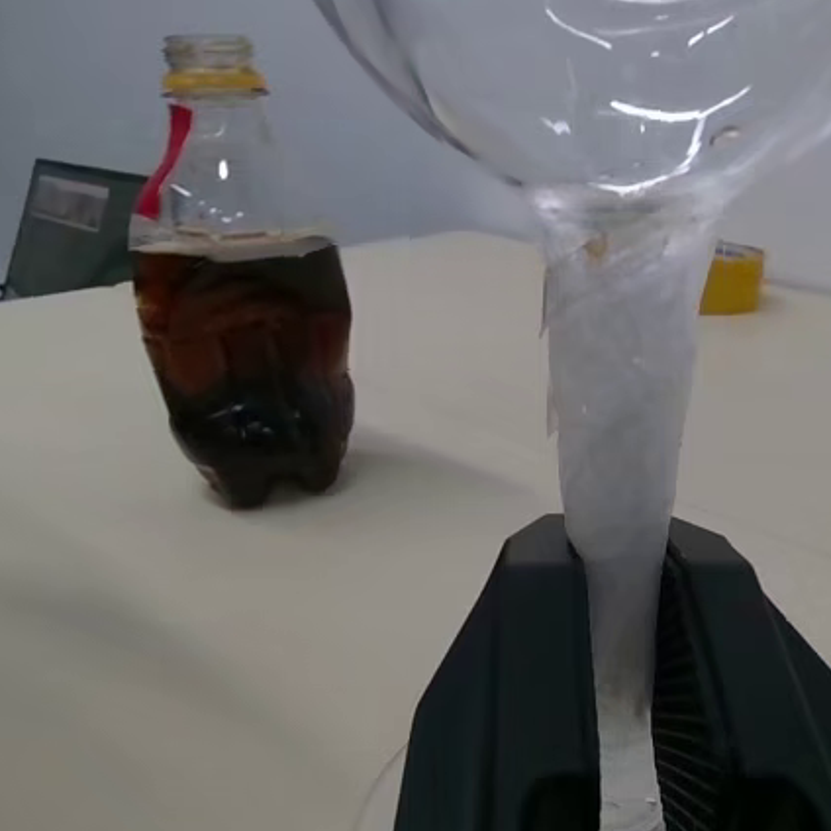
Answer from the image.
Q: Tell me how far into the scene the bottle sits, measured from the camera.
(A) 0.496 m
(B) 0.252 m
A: (B) 0.252 m
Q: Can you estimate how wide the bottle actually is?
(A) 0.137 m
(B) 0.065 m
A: (B) 0.065 m
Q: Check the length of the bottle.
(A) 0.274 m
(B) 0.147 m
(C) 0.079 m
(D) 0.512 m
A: (B) 0.147 m
